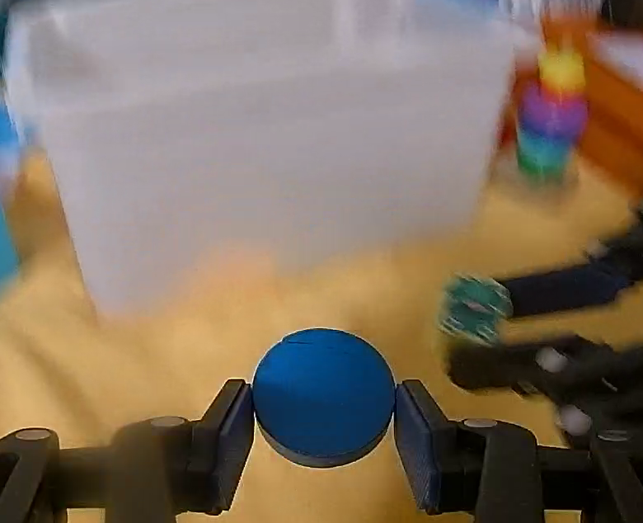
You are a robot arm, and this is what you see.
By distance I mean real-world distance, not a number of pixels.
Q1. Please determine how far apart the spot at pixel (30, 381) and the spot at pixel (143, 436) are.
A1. about 0.190 m

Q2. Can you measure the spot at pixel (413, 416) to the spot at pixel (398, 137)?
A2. about 0.198 m

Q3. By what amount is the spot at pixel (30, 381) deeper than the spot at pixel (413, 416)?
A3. about 0.135 m

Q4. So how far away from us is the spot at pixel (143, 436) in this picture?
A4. about 0.094 m

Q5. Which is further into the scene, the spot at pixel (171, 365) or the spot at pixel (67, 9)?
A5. the spot at pixel (67, 9)

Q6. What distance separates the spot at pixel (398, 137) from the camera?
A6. about 0.292 m

